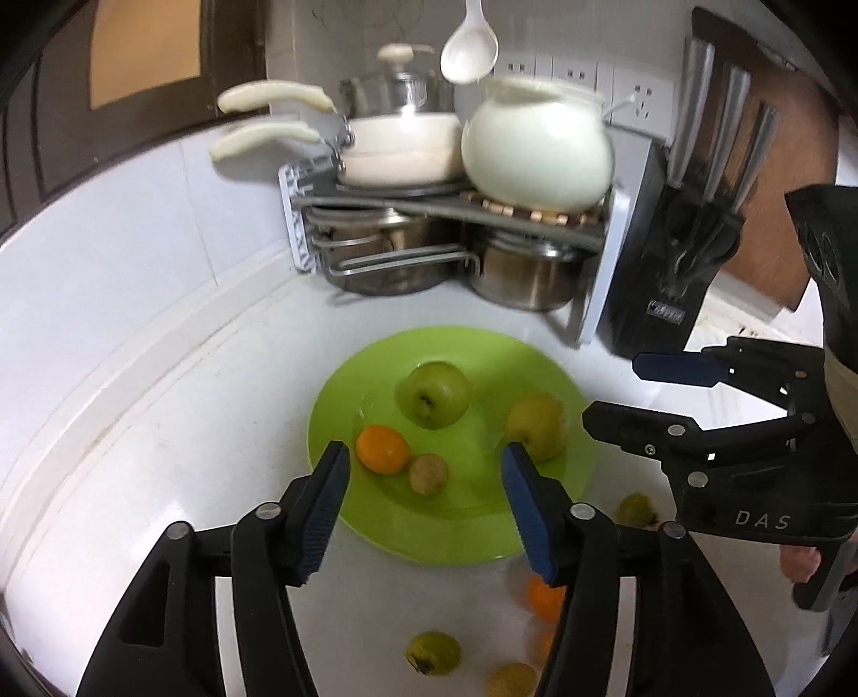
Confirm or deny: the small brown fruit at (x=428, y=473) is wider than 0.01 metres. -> Yep.
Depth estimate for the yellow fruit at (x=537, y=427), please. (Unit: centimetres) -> Around 20.6 centimetres.
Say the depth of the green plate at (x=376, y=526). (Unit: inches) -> Around 7.3 inches.
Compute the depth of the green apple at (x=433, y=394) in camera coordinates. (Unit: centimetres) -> Around 23.1 centimetres.
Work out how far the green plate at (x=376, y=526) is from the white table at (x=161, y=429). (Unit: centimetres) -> Around 24.7 centimetres.
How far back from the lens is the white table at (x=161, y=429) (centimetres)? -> Around 25.0 centimetres.
